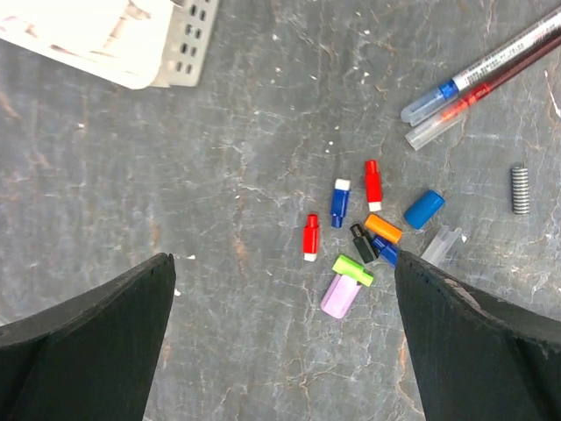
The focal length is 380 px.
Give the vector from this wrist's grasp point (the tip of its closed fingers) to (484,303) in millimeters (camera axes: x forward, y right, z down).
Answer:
(-58, 49, 4)

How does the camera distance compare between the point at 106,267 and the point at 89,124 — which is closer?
the point at 89,124

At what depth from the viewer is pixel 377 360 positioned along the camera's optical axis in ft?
1.13

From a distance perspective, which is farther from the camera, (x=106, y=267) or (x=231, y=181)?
(x=106, y=267)

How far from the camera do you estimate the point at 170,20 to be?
0.858 feet

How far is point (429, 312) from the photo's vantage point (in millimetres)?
110

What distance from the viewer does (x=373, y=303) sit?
1.099ft

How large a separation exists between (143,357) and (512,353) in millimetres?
99

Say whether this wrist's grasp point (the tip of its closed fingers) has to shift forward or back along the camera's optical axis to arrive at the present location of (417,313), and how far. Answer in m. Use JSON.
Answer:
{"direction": "back", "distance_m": 0.029}

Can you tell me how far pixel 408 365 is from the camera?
336mm

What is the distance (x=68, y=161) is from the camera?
424 millimetres

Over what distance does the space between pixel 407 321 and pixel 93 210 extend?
0.39 meters

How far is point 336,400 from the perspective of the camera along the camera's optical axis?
36.8 centimetres

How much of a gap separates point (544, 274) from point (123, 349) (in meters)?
0.30

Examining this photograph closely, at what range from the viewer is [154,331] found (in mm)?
126

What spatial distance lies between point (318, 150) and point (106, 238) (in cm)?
26.3

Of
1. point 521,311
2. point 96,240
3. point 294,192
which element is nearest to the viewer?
point 521,311

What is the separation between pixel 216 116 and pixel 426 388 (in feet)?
0.97

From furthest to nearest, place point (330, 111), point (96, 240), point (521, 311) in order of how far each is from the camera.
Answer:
point (96, 240), point (330, 111), point (521, 311)

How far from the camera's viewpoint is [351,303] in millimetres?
342

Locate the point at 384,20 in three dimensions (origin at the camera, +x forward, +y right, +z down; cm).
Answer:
(28.7, 7.9, -14.5)

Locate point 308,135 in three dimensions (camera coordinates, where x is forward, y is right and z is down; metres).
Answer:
(0.325, 0.024, -0.064)

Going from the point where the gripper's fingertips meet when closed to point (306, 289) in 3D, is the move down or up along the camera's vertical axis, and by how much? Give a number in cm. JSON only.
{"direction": "down", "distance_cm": 5.5}

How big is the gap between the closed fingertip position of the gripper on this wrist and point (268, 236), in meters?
0.21

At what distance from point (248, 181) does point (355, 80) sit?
0.422 feet

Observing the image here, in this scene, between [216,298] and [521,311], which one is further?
[216,298]

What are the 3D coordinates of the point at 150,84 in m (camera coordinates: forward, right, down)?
(0.285, -0.097, -0.094)
